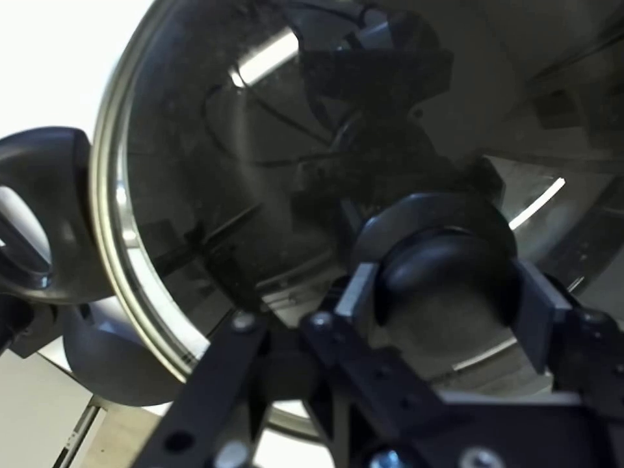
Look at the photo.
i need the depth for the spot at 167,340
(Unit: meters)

Looks like 0.214 meters.

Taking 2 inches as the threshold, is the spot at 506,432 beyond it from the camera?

Yes.

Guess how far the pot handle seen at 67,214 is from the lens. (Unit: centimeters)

I'd estimate 21.0 centimeters.

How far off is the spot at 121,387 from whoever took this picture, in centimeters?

37.0 centimeters from the camera.

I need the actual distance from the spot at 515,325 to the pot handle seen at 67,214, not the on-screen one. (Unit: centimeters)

approx 18.3 centimeters

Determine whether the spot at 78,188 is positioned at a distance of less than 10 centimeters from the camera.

No.

